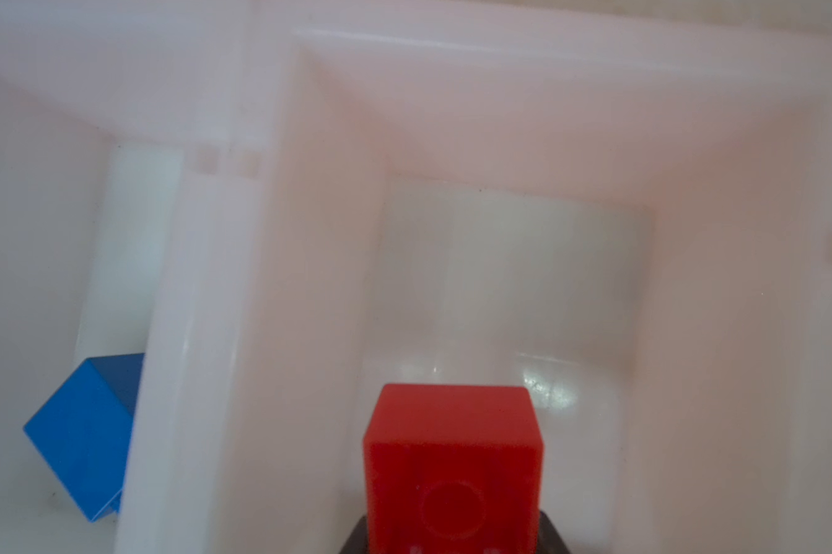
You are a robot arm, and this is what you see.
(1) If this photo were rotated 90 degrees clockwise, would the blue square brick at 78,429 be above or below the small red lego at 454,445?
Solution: above
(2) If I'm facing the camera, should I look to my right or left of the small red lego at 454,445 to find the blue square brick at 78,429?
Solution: right
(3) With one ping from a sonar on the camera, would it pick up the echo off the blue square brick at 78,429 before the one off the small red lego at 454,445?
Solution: no
